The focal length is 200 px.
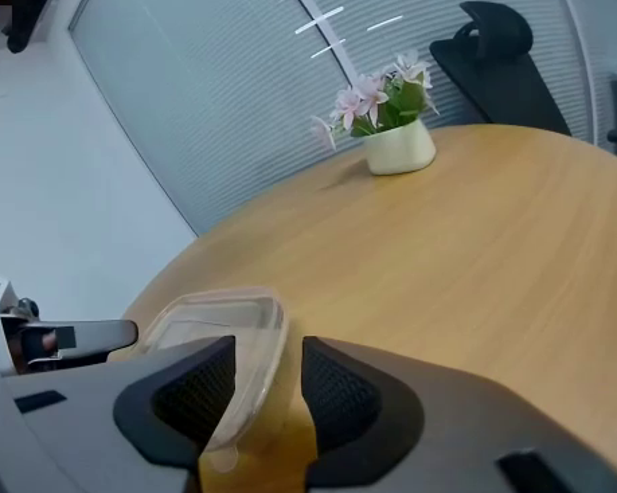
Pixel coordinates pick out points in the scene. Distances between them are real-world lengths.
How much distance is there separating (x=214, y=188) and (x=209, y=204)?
0.11m

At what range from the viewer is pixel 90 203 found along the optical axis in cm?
64.4

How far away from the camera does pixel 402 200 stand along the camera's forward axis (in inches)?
10.40

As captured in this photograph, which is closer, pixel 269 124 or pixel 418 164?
pixel 418 164

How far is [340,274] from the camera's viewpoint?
0.20m

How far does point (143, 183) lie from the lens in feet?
2.75

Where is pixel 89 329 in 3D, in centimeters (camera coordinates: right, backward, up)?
(-18.0, -10.6, -7.6)

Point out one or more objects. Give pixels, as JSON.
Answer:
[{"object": "office chair", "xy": [500, 65]}]

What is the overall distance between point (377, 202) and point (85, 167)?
1.31 m

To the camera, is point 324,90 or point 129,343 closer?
point 129,343

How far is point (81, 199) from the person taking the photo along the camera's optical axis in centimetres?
60.7

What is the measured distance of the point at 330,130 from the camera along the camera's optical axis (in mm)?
320

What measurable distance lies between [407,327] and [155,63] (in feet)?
3.86

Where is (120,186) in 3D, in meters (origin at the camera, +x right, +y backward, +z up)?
(-0.966, -0.754, 0.311)

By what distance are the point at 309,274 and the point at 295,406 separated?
0.434 ft

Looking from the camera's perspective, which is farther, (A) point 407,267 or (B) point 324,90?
(B) point 324,90

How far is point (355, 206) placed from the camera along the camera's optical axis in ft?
1.02

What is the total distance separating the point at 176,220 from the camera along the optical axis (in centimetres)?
98.7
